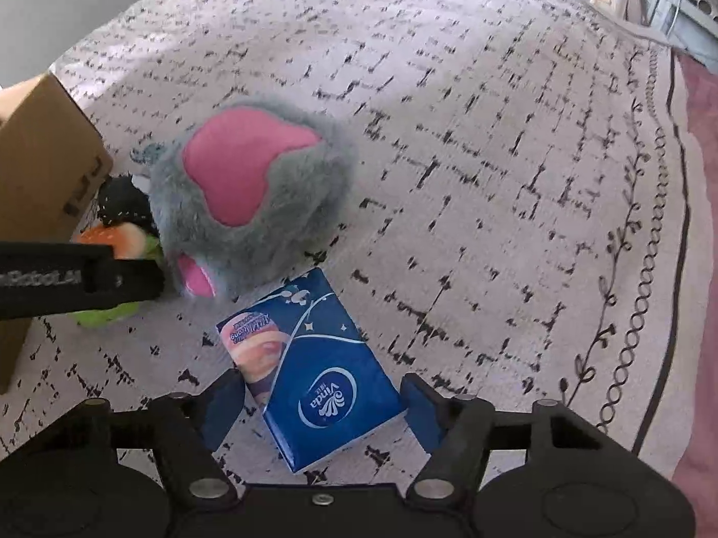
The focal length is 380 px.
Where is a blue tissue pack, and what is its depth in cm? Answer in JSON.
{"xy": [321, 388], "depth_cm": 12.6}
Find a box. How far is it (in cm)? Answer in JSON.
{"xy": [21, 168], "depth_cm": 17.4}
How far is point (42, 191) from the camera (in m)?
0.195
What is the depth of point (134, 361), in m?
0.177
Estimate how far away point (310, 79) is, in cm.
25.6
